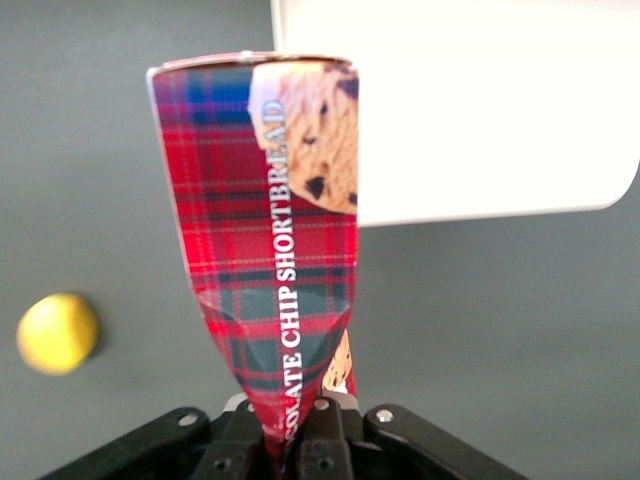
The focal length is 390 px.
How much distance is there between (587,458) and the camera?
55.3 centimetres

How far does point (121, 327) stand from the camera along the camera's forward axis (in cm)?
44.0

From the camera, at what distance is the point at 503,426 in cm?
52.9

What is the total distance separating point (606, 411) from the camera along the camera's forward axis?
1.737ft

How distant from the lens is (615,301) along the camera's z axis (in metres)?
0.479

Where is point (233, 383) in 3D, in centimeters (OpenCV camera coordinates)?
(-10.9, 16.9, 47.4)

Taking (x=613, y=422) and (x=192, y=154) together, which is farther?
(x=613, y=422)

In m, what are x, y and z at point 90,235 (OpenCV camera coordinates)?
(-0.244, -0.010, 0.404)

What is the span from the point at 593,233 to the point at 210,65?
1.667ft

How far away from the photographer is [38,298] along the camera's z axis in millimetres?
422

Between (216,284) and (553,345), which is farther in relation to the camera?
(553,345)

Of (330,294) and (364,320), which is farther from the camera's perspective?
(364,320)

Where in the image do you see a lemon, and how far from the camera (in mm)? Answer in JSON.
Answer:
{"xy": [58, 333], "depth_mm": 375}

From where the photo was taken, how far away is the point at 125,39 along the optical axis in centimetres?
34.8

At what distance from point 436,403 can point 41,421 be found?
499 millimetres

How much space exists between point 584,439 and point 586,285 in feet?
0.785

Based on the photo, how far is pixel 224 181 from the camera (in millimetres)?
79

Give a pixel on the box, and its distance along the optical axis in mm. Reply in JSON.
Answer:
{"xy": [269, 241], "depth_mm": 83}

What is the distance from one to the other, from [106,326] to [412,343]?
14.18 inches
